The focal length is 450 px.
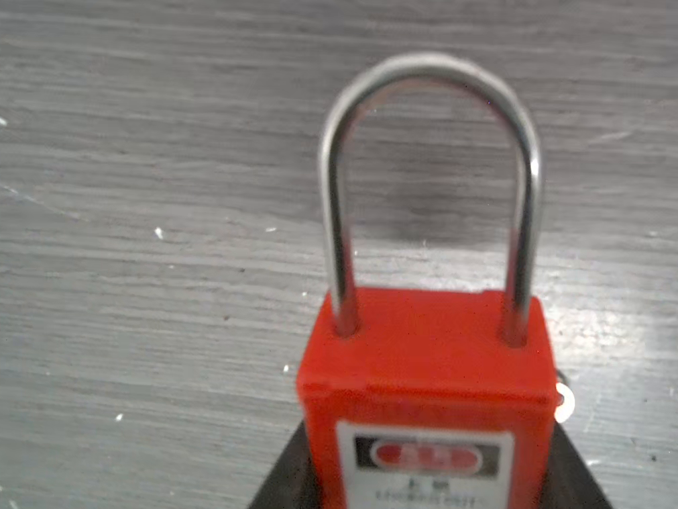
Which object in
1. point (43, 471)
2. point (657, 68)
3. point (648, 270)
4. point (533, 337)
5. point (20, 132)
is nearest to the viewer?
point (533, 337)

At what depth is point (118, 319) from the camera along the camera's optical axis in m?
0.175

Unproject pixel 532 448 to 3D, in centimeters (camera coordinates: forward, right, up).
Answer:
(6.9, 3.0, -2.7)

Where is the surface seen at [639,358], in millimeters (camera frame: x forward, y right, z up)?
(130, 93, -31)

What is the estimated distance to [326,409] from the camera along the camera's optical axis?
74 millimetres

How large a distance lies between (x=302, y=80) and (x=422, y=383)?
8.9 centimetres

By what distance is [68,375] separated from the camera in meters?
0.191

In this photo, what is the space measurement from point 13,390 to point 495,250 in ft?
0.600

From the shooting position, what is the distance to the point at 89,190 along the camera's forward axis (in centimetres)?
15.8

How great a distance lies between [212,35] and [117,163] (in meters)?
0.050

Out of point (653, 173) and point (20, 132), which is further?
point (20, 132)

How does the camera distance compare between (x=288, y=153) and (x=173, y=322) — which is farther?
(x=173, y=322)

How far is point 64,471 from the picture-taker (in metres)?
0.210

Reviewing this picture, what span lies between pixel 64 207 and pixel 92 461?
0.096m

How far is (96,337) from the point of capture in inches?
7.12

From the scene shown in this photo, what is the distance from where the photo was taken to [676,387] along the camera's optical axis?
5.15 inches

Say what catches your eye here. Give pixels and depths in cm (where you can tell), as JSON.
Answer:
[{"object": "red padlock", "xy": [427, 411], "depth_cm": 6.9}, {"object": "shackle", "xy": [430, 77]}]

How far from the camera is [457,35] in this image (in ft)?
0.360
